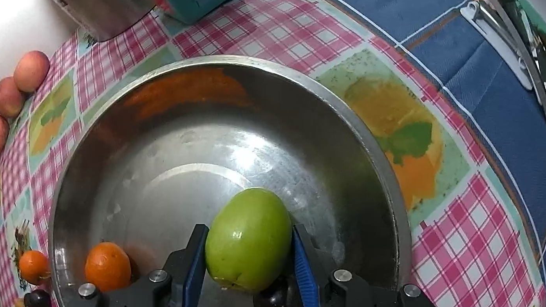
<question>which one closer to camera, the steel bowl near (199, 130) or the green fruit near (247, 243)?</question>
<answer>the green fruit</answer>
